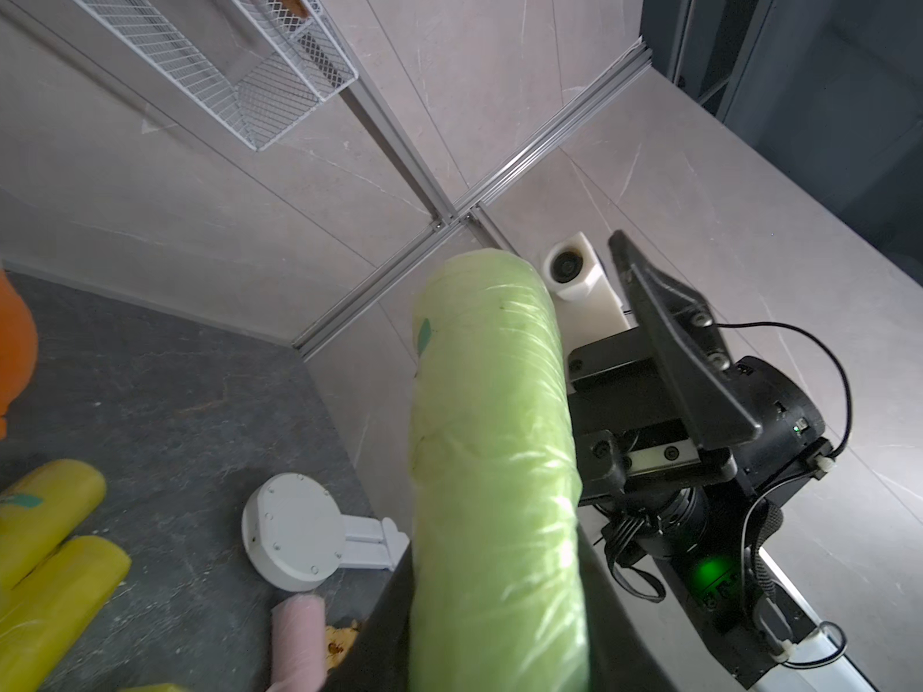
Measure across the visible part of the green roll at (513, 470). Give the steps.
Actual size ≈ 3.5 cm
Edges: (411, 471), (576, 470)
Size in pixels = sqrt((576 - 411)^2 + (471 - 470)^2) = 165 px
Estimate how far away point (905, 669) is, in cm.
53.0
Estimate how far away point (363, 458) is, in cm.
78.8
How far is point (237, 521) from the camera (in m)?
0.454
